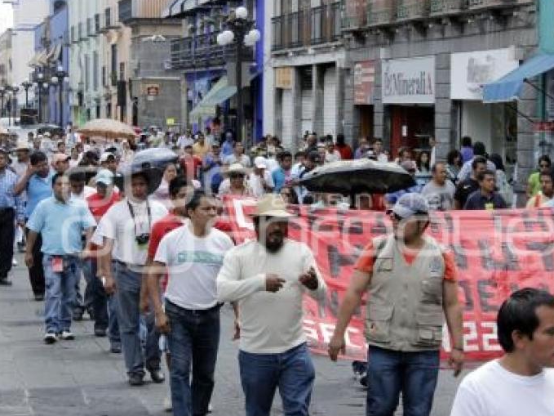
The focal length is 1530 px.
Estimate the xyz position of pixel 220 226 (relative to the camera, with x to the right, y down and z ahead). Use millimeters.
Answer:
(-473, 158, 12872)

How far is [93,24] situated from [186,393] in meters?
69.7

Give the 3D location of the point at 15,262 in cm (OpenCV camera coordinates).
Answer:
(-372, 78, 2186)

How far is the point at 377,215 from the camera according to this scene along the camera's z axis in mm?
10759

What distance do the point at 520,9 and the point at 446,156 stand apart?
283 cm

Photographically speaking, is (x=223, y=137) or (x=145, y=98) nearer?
(x=223, y=137)

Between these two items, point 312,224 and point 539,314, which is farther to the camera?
point 312,224

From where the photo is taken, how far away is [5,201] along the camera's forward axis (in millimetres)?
18878

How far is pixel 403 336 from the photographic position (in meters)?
8.34

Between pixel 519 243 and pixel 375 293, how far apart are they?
2.31 meters

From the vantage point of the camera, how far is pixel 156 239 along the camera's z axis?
34.3 ft

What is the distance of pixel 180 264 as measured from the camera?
9779 mm

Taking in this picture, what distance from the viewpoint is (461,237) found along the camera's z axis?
10457 mm

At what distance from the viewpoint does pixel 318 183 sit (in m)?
15.8

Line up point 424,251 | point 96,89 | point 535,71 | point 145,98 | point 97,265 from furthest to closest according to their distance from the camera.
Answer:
point 96,89
point 145,98
point 535,71
point 97,265
point 424,251

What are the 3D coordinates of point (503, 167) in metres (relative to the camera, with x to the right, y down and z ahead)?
(3.56, -0.63, 24.09)

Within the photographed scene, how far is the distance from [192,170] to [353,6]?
11.9 m

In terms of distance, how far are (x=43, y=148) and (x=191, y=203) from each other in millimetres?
23392

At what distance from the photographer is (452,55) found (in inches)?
1168

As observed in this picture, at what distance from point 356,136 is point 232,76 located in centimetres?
630

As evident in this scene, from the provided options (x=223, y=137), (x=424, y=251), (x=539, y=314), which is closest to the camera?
(x=539, y=314)

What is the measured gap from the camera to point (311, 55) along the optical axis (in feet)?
131

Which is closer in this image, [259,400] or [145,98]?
[259,400]
